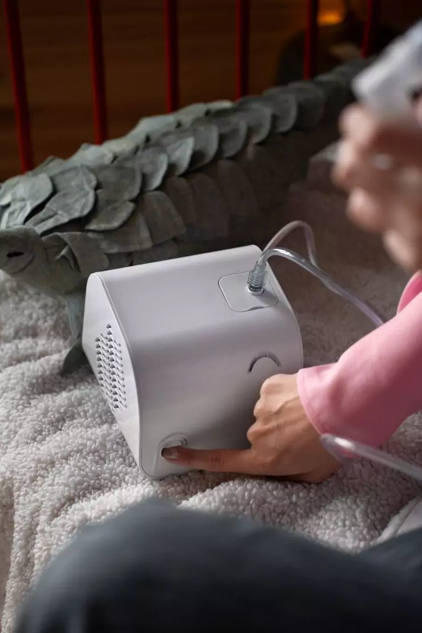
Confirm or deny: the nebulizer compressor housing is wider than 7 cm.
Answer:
Yes.
